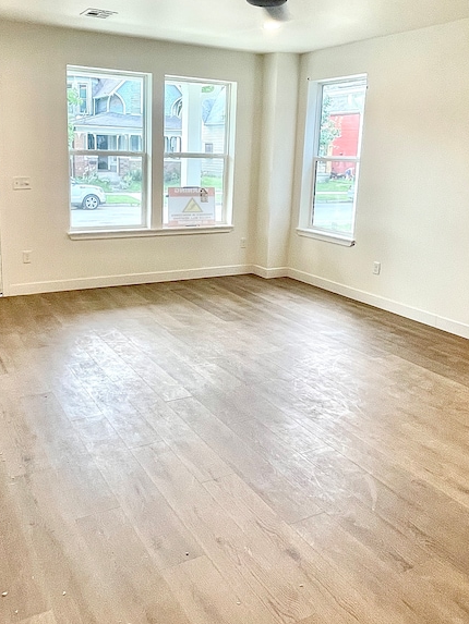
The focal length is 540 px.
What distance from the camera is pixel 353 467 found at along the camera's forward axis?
8.74 feet

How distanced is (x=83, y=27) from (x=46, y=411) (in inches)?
142

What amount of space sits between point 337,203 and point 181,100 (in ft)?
6.63

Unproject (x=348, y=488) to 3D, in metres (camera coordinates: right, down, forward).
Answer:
(0.50, 0.77, 2.50)

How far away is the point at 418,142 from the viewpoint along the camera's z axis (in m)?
4.75

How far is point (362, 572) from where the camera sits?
2031 mm

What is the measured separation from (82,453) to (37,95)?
3.65 meters

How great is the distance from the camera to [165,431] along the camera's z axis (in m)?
2.88

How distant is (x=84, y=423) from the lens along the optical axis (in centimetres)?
292

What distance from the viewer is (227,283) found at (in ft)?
19.9

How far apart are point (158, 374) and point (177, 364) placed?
0.69ft

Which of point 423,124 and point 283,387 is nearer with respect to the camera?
point 283,387

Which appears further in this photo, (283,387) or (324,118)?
(324,118)

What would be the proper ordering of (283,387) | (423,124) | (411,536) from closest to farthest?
(411,536) < (283,387) < (423,124)

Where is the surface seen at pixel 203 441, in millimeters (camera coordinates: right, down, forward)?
(-162, 652, 2814)

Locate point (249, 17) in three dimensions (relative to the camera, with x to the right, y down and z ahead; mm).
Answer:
(121, -2384, 4217)

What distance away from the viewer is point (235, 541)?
2.13 metres

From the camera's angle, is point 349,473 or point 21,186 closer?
point 349,473

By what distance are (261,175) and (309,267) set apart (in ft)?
3.96

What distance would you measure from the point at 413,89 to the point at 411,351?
230cm

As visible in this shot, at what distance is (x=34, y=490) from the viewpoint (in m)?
2.34

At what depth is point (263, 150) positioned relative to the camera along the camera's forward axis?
6171mm

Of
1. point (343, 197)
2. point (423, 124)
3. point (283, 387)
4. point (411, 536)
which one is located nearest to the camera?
point (411, 536)
